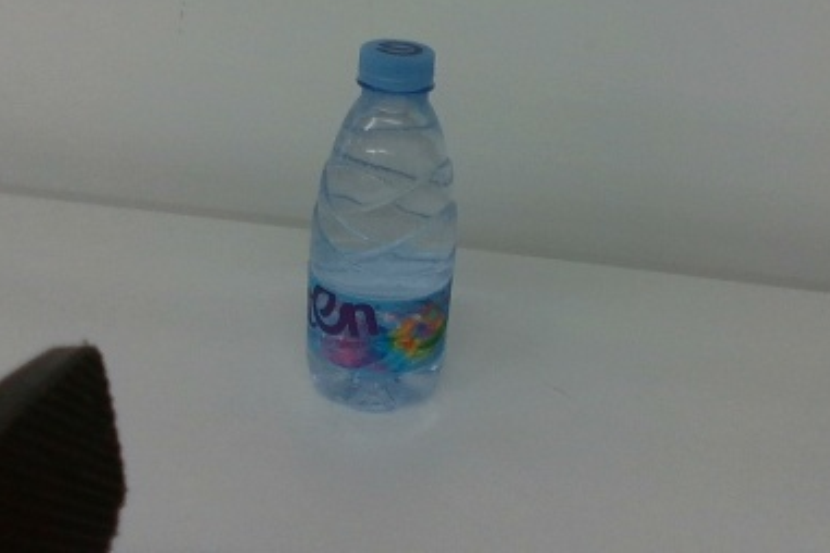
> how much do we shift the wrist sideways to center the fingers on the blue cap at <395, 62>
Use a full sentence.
The left/right gap between the gripper fingers and the blue cap at <395, 62> measures 3.4 cm left.
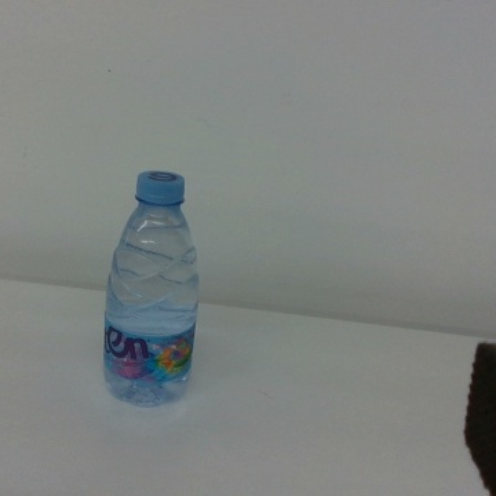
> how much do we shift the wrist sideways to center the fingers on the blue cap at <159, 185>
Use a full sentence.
The left/right gap between the gripper fingers and the blue cap at <159, 185> measures 3.4 cm left.
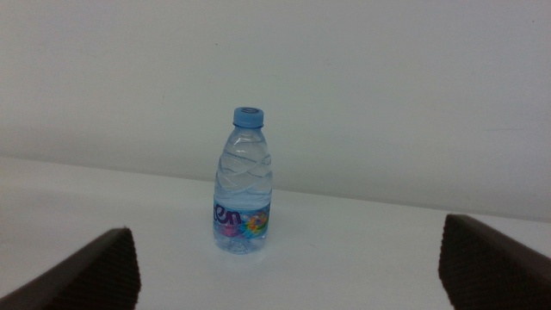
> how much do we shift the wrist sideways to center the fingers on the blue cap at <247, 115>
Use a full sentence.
The left/right gap between the gripper fingers and the blue cap at <247, 115> measures 3.4 cm left.
